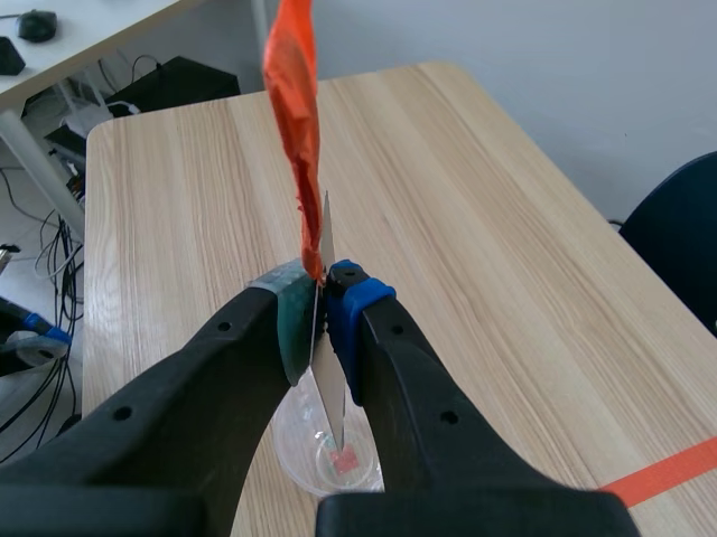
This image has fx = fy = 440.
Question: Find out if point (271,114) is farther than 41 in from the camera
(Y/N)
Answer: N.

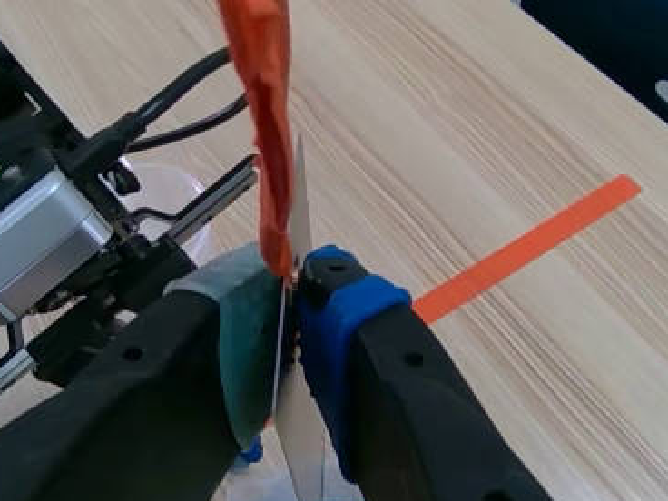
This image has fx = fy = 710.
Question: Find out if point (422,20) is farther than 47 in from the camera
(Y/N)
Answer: N.

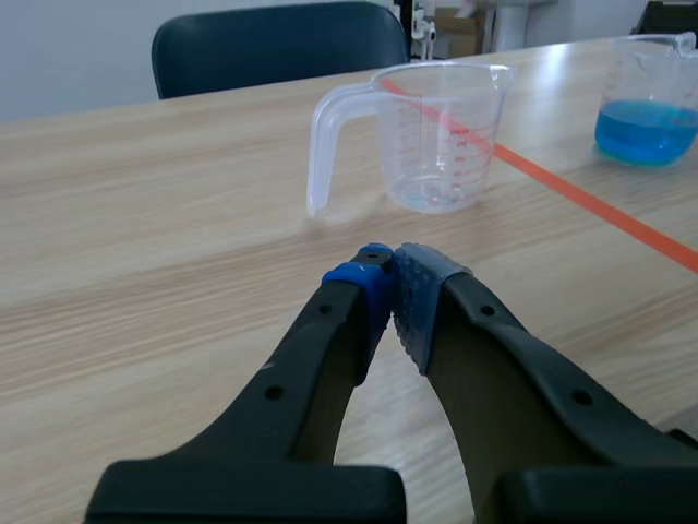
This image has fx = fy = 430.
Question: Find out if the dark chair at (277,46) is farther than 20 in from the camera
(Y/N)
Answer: Y.

